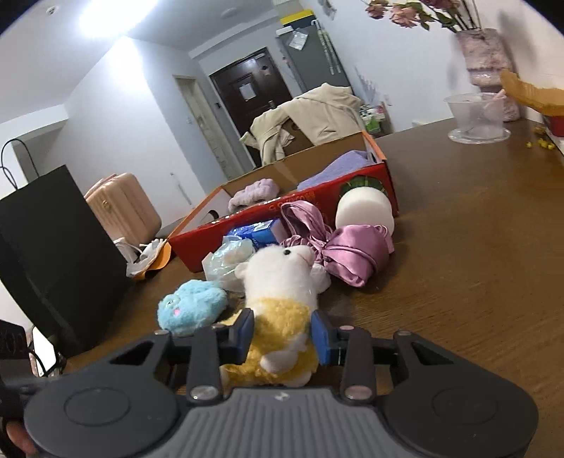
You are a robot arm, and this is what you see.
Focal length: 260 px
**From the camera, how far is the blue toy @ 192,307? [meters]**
Approximately 0.266 m.

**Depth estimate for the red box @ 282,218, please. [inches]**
Approximately 12.1 in.

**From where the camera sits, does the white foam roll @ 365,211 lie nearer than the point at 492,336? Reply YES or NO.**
NO.

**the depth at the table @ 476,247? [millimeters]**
Approximately 199 mm.

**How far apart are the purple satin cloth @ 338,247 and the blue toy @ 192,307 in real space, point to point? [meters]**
Approximately 0.164 m.

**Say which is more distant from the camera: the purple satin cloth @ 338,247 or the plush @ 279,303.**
The purple satin cloth.

